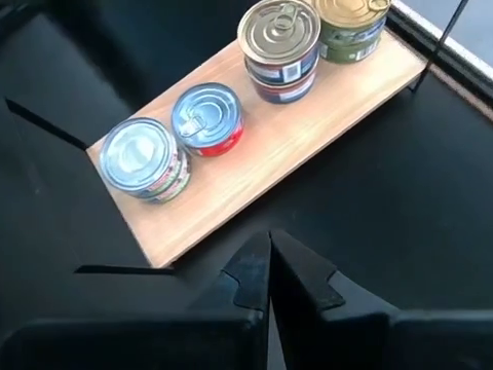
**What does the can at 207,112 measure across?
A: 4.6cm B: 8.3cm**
B

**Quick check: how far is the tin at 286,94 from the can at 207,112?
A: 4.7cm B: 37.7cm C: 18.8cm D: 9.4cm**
D

